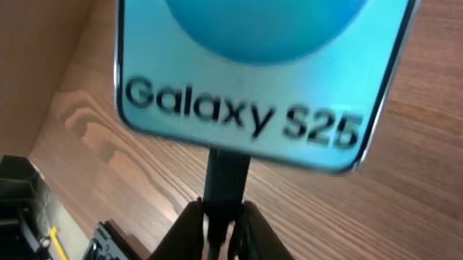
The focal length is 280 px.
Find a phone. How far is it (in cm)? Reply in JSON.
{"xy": [262, 35], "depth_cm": 6.3}
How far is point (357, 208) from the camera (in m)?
0.306
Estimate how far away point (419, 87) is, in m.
0.301
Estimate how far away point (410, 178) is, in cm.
28.7
